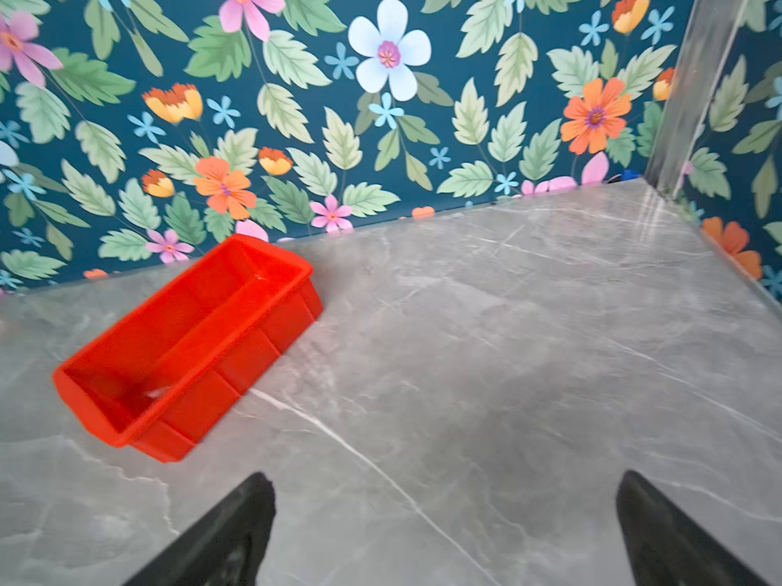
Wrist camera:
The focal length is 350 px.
Fingertips to the bright-red shallow plastic bin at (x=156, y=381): how far?
Answer:
37.5 centimetres
